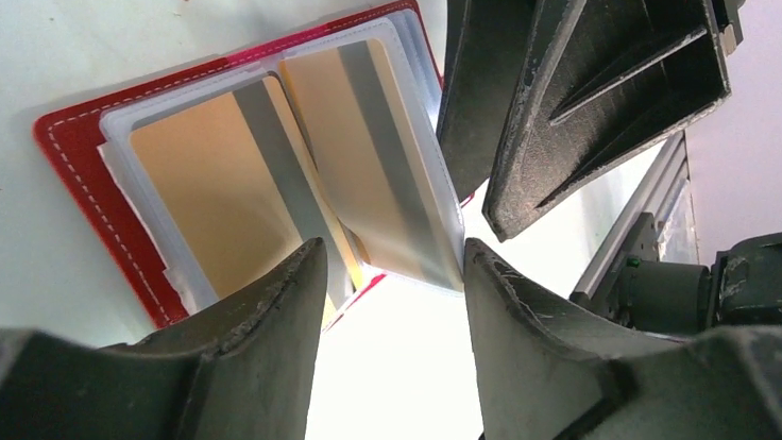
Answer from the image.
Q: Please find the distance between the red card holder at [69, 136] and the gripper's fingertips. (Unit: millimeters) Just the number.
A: 94
